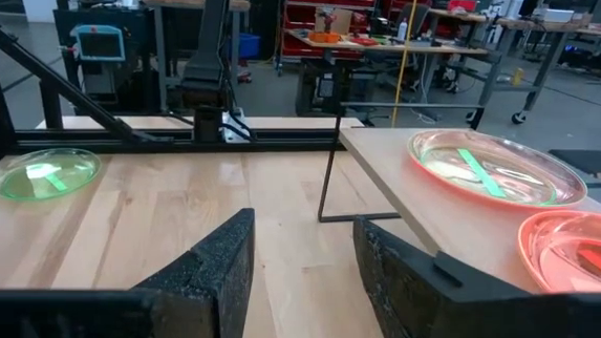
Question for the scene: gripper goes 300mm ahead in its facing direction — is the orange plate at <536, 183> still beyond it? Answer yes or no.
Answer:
no
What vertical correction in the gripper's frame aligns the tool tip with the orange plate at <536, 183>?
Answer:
73mm down
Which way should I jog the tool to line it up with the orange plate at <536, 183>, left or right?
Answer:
right
